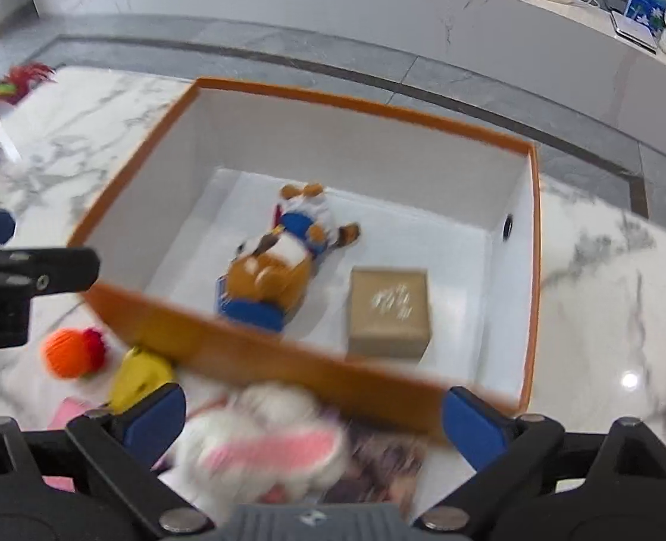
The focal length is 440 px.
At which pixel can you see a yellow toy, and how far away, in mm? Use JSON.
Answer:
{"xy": [141, 375], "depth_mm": 295}

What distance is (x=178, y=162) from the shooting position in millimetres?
369

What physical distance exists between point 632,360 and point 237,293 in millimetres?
358

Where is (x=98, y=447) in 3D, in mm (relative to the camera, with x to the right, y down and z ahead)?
(-46, 35, 74)

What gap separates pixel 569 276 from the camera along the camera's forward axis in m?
0.395

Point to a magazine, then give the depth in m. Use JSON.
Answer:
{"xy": [382, 469], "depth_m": 0.276}

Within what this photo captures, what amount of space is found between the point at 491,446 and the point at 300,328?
0.785 ft

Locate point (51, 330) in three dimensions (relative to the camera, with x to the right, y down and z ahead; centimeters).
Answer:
(-24.7, 5.0, 33.3)

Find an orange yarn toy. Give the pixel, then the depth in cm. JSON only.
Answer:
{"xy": [70, 355], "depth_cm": 29.3}

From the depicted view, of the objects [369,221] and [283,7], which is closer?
[369,221]

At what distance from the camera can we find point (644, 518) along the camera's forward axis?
47mm

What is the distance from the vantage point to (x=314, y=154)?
15.53 inches

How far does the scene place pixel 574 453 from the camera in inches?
3.16

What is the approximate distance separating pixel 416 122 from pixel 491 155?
65 mm

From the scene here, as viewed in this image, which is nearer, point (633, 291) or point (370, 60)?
point (633, 291)

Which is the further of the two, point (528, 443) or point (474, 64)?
point (474, 64)

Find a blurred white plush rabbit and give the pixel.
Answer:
(263, 437)

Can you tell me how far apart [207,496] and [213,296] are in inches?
7.17

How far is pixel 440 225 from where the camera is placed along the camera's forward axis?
1.301 ft

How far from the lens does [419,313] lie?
0.309 m

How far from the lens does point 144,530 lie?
0.053m
